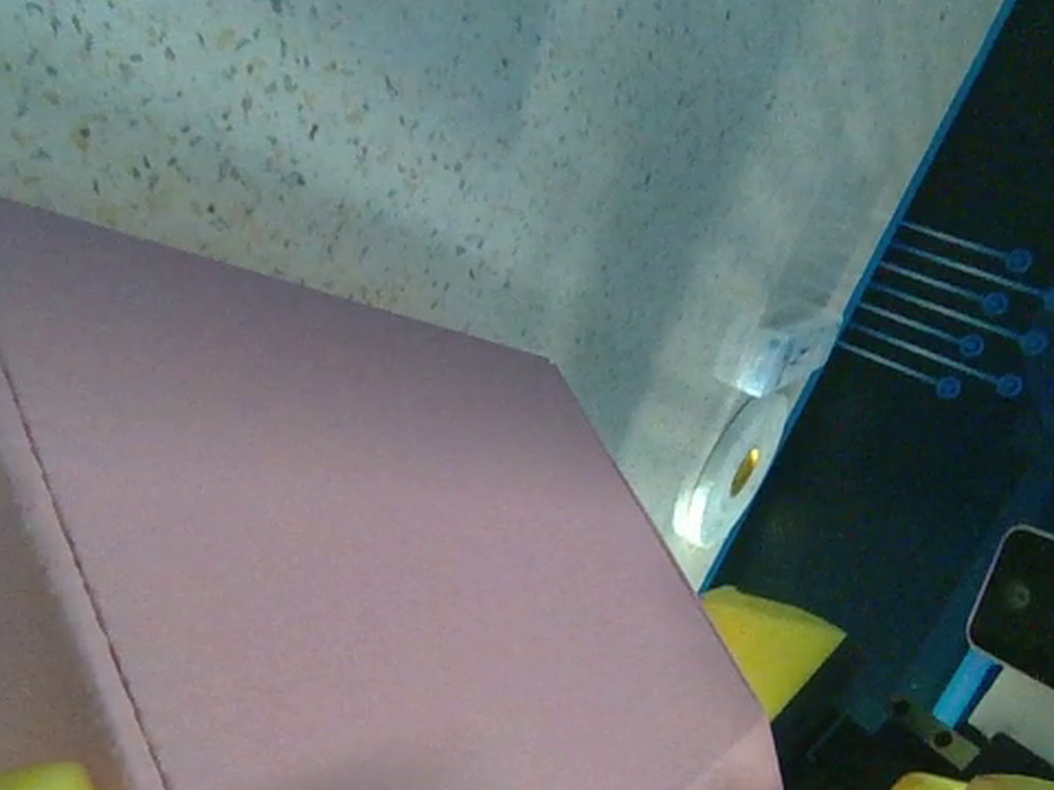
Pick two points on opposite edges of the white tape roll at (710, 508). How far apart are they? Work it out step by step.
Actual size ≈ 12.1 cm
Opposite edges: (688, 539), (784, 397)
Apparent size = √((784 - 688)² + (539 - 397)²) = 171 px
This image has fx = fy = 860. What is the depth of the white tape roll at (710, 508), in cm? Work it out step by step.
Distance from the camera = focal length × actual size / apparent size = 860 × 12.1 / 171 = 60.9 cm
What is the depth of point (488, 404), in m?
0.220
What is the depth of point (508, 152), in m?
0.263
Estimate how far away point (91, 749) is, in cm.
9.5
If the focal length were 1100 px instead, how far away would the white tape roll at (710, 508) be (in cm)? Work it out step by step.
Distance from the camera = focal length × actual size / apparent size = 1100 × 12.1 / 171 = 77.8 cm
